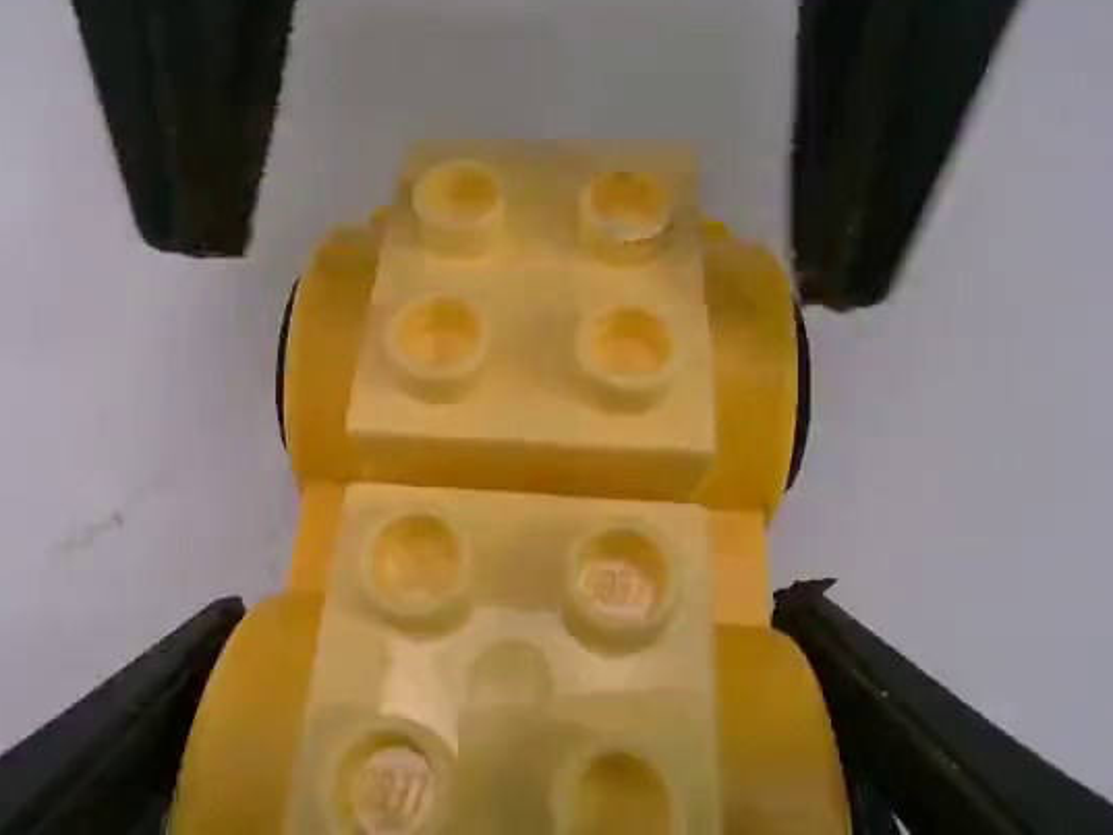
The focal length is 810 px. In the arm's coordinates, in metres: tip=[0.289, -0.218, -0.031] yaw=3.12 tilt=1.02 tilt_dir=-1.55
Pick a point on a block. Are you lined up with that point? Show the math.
Block: pixel (512, 670)
Spot straight below the gripper: (513, 639)
Offset right in the picture ~ 0.002 m
Offset up in the picture ~ -0.009 m
Picture right, in the arm's axes = (cos(yaw), sin(yaw)) = (cos(3.12), sin(3.12)) = (-1.000, 0.022)
Picture up, in the arm's axes = (-sin(yaw), cos(yaw)) = (-0.022, -1.000)
Move = offset right * picture right + offset up * picture up = 0.002 * (-1.000, 0.022) + (-0.009) * (-0.022, -1.000) = (-0.002, 0.009) m
Target = tip + move = (0.289, -0.218) + (-0.002, 0.009) = (0.287, -0.209) m
Distance to move = sqrt((-0.002)**2 + 0.009**2) = 0.009 m
Lined up (within 0.02 m)? 0.009 < 0.02, so yes
